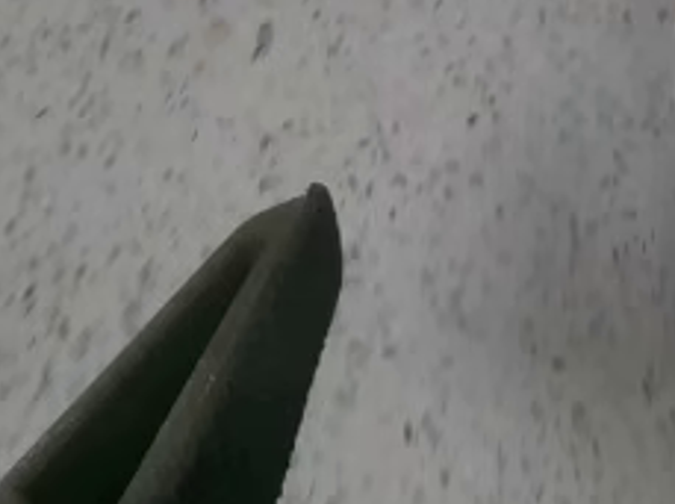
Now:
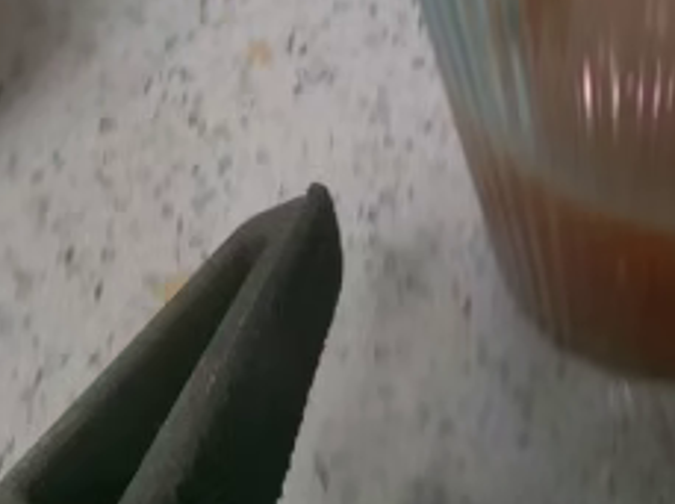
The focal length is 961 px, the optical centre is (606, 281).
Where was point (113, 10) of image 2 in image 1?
out of view
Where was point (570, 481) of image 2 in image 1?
out of view
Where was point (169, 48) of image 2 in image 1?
out of view
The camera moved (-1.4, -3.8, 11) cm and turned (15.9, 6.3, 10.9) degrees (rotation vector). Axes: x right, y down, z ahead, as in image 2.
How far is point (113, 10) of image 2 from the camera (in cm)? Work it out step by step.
Match in image 1: out of view, so can't triangulate
Depth ~ 20.4 cm
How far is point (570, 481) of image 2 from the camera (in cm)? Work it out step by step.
Match in image 1: out of view, so can't triangulate
Depth ~ 15.6 cm
